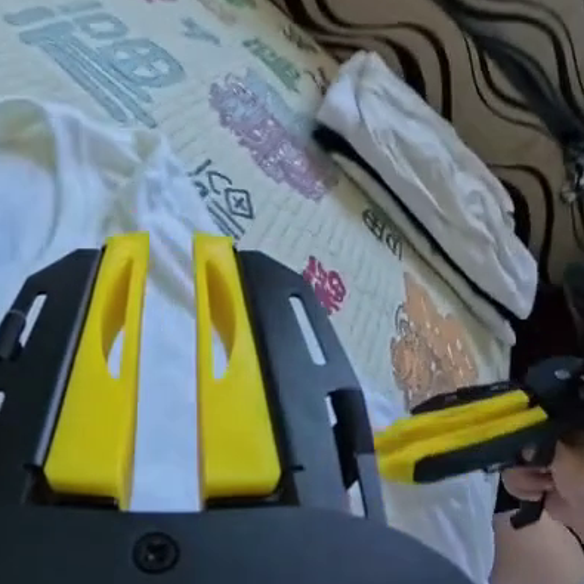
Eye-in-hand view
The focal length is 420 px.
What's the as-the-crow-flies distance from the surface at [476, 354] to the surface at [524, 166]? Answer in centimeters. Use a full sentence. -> A string stretched from the surface at [476, 354] to the surface at [524, 166] would measure 41.8 cm.
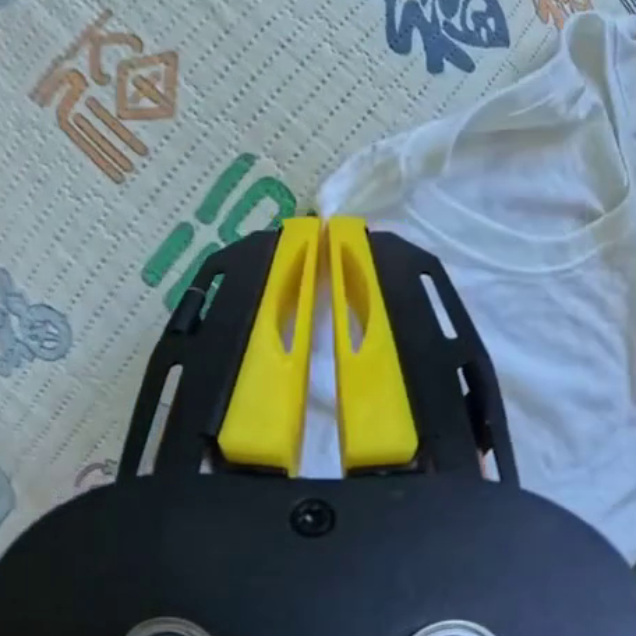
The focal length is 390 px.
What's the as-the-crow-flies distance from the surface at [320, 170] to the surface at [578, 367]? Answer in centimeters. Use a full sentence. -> A string stretched from the surface at [320, 170] to the surface at [578, 367] would measure 20.5 cm.
